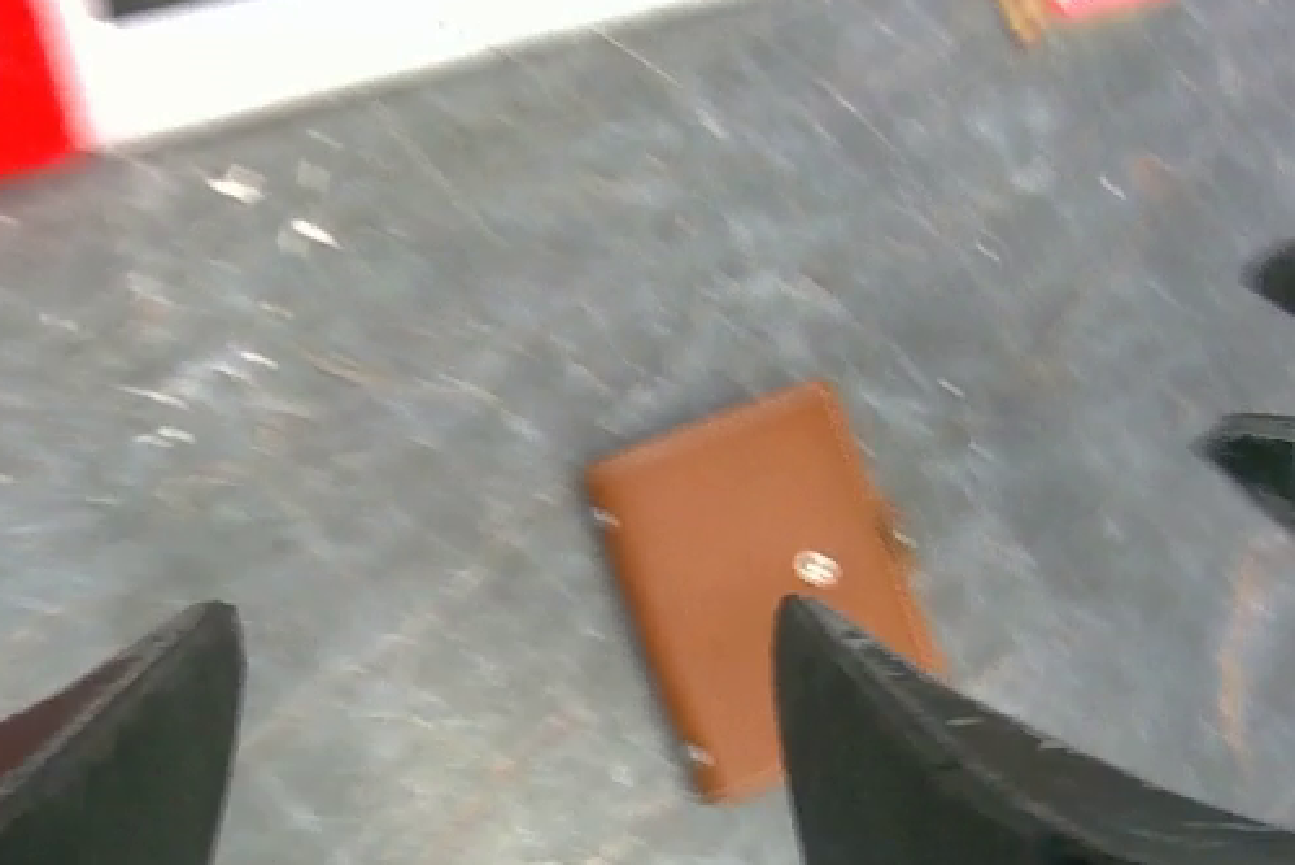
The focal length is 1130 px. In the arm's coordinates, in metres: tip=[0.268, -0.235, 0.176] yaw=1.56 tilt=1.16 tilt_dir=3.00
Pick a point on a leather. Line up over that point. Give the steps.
Leather: pixel (740, 500)
Going straight down, the gripper lands at: (334, 709)
Error right in the picture ≈ 0.112 m
Error up in the picture ≈ 0.059 m
Picture right, in the arm's axes = (cos(yaw), sin(yaw)) = (cos(1.56), sin(1.56)) = (0.011, 1.000)
Picture up, in the arm's axes = (-sin(yaw), cos(yaw)) = (-1.000, 0.011)
Move = error right × picture right + error up × picture up = 0.112 × (0.011, 1.000) + 0.059 × (-1.000, 0.011) = (-0.058, 0.113) m
Target = tip + move = (0.268, -0.235) + (-0.058, 0.113) = (0.210, -0.122) m
Distance to move = √((-0.058)² + 0.113²) = 0.127 m
Lined up to begin with (within 0.02 m)? 0.127 ≥ 0.02, so no
